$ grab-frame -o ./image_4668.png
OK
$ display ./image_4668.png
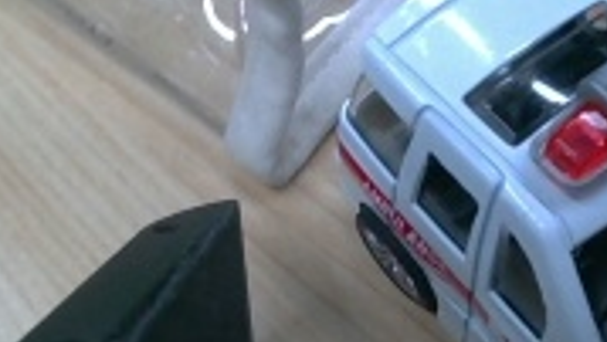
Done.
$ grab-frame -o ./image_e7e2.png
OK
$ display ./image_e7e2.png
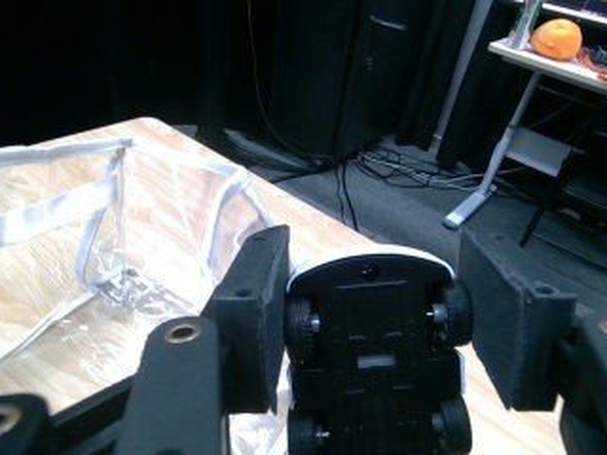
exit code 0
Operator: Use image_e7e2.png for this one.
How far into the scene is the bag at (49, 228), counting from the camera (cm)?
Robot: 34.7 centimeters
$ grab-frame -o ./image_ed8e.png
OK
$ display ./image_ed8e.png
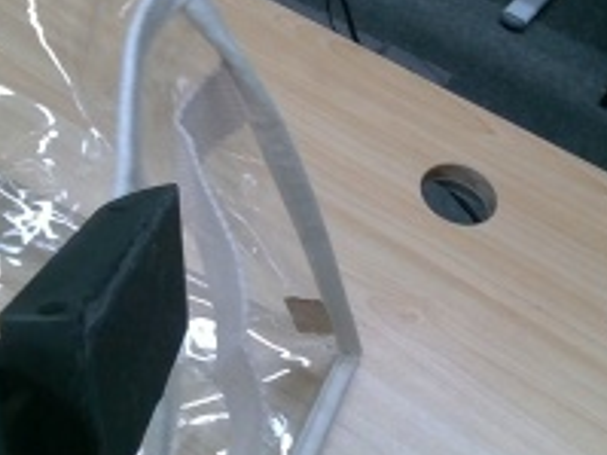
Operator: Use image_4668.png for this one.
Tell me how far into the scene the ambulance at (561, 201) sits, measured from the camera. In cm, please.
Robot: 6.7 centimeters
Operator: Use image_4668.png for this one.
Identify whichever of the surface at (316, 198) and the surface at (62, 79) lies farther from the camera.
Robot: The surface at (62, 79)
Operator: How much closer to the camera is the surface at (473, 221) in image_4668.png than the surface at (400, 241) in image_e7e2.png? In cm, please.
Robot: 145.0 centimeters
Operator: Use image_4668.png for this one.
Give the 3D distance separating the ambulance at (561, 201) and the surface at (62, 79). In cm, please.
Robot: 9.7 centimeters
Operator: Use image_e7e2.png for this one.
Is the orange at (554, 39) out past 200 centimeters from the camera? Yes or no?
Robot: No
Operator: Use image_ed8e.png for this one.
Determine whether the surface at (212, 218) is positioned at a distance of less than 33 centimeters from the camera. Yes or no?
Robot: Yes
